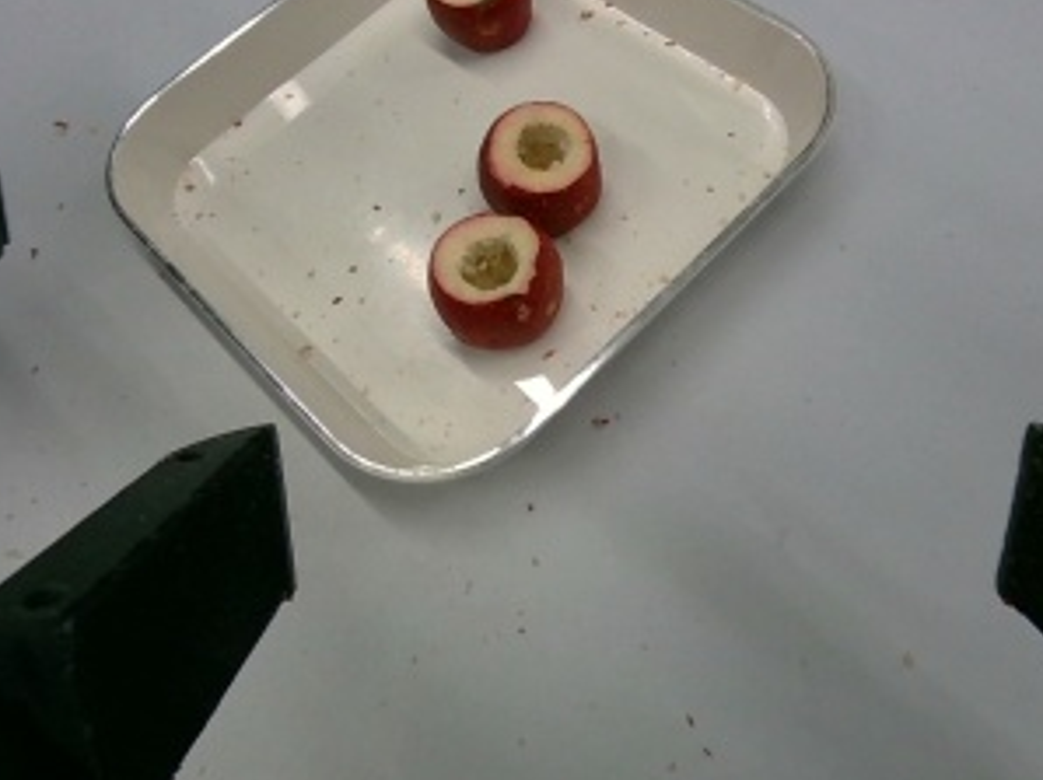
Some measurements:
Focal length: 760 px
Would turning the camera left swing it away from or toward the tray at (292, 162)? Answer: Toward.
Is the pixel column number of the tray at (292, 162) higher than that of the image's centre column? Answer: No.
